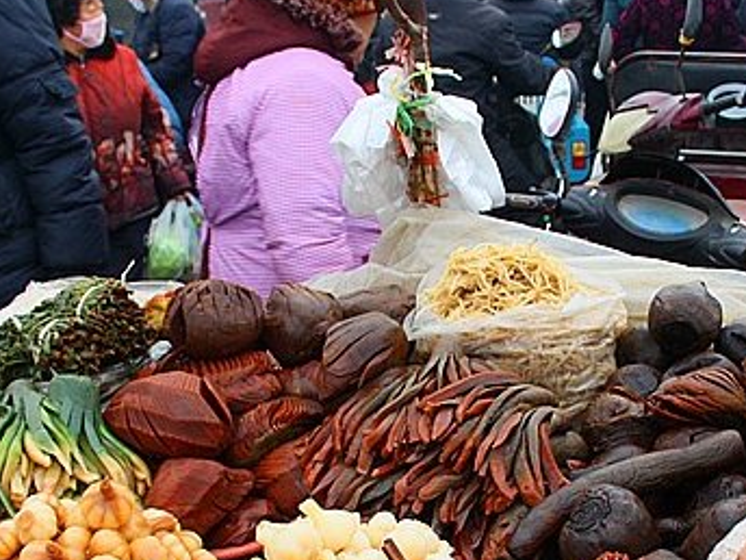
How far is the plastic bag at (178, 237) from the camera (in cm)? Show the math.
Opposite edges: (174, 198), (174, 280)
True span ~ 37.9 cm
Span in the image = 280 - 198 = 82 px
Focal length ~ 1310 px
Depth = focal length * true span / span in the image = 1310 * 37.9 / 82 = 605.5 cm
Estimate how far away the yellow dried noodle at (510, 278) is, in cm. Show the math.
Opposite edges: (426, 299), (572, 275)
True span ~ 37.2 cm
Span in the image = sqrt((572 - 426)**2 + (299 - 275)**2) = 148 px
Depth = focal length * true span / span in the image = 1310 * 37.2 / 148 = 329.3 cm
